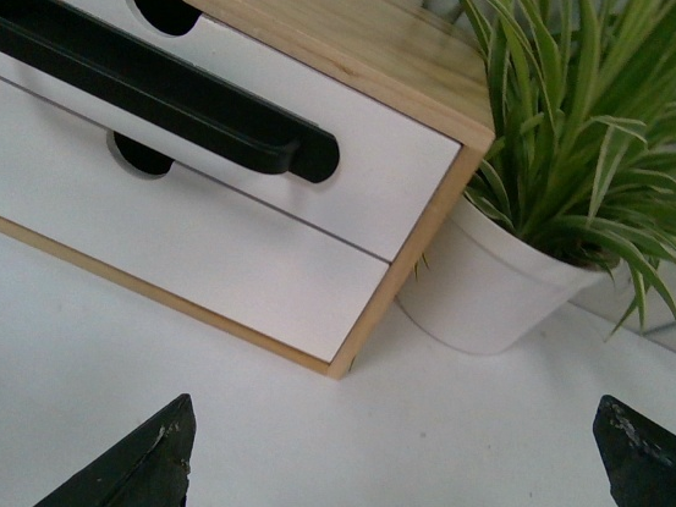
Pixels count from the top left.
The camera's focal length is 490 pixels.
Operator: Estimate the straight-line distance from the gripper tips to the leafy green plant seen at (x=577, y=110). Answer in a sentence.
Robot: The distance from the fingertips to the leafy green plant seen at (x=577, y=110) is 304mm.
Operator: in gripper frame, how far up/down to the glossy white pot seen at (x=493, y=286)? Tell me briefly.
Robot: Move 116mm down.
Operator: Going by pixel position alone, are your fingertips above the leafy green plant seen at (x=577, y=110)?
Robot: No.
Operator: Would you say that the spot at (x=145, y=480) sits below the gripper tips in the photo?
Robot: Yes.
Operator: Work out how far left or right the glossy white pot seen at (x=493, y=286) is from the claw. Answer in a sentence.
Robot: The lateral offset of the glossy white pot seen at (x=493, y=286) from the gripper fingertips is 108mm to the right.
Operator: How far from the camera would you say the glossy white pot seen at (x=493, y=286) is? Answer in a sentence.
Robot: As far as I can tell, the glossy white pot seen at (x=493, y=286) is 386mm from the camera.
